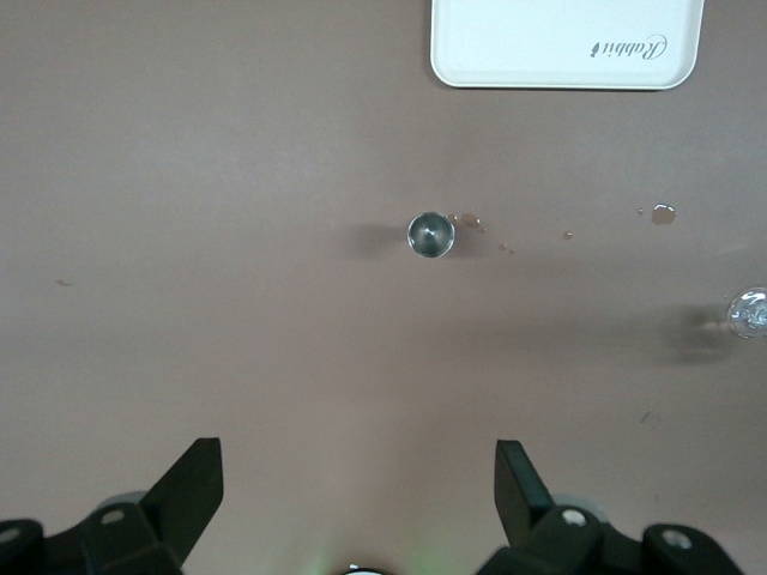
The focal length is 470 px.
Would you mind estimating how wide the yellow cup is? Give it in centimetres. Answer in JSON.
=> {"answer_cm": null}
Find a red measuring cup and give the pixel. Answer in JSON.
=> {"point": null}
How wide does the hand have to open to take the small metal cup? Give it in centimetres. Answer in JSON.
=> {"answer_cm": 4.8}
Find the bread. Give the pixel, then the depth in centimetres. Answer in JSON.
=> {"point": null, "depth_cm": null}
